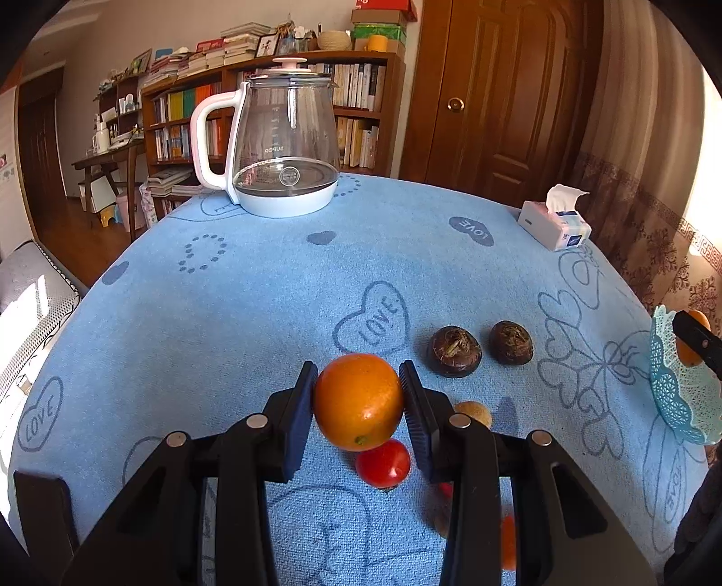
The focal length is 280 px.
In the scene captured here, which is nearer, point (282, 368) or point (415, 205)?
point (282, 368)

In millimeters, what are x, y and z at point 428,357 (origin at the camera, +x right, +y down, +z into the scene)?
(50, 44, 193)

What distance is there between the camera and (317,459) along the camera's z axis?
0.138 m

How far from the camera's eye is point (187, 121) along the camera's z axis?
1.144m

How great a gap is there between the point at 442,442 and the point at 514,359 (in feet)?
0.506

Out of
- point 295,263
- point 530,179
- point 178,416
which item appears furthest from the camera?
point 530,179

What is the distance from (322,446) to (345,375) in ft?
0.241

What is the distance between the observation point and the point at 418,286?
256 millimetres

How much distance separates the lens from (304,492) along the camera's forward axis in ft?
0.399

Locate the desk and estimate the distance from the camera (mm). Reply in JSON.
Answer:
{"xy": [226, 316], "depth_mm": 202}

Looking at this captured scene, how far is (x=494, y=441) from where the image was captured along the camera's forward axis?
64 mm

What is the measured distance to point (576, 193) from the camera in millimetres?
353

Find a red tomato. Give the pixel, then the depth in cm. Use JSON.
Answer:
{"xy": [384, 463], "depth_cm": 12.0}

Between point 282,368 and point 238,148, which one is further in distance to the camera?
point 238,148

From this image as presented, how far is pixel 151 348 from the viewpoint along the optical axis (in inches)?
6.56

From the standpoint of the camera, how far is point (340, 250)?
28.4 centimetres

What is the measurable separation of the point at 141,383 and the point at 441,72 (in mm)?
1388

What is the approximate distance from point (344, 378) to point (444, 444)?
44 millimetres

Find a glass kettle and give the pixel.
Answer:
[282,140]

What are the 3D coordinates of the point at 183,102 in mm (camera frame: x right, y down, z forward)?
(-1059, -1182, 1110)

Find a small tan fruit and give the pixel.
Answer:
(474,413)
